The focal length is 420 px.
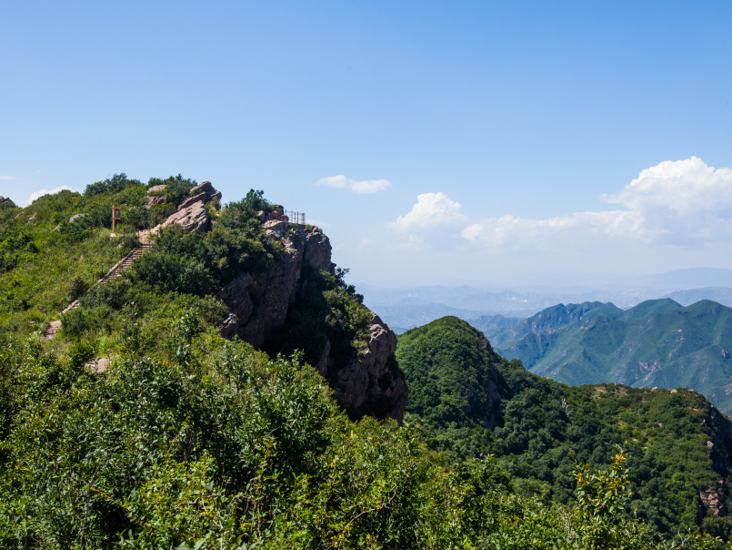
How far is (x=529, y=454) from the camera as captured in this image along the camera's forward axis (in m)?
74.9

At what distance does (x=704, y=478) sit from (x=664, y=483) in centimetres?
737

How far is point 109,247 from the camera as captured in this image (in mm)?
36805

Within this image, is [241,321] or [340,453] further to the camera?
[241,321]

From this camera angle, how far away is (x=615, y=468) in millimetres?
10539

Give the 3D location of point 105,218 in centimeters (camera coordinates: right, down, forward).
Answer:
(-2507, -541, 4157)

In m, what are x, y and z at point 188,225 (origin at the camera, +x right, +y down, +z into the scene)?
(-16.61, -4.68, 40.25)

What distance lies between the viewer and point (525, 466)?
7016cm

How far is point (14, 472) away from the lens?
38.8 feet

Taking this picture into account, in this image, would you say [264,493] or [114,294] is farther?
[114,294]

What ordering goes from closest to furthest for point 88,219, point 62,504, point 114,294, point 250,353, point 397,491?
point 62,504
point 397,491
point 250,353
point 114,294
point 88,219

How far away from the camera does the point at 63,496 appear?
9.95 metres

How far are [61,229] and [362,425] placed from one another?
35444 millimetres

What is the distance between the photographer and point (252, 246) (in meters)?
38.2

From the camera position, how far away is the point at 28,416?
45.2 ft

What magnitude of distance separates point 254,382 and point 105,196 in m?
43.1

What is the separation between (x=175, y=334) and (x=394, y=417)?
28605 mm

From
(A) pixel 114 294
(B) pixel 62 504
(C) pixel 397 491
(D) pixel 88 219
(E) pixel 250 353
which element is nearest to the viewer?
(B) pixel 62 504

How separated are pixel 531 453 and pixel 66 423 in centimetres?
7897

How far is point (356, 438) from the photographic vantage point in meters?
17.8

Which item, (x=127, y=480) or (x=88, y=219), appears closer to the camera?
(x=127, y=480)

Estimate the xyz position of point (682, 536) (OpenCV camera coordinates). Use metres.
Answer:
(9.88, 8.16, 12.92)

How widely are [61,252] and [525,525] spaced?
41.2m
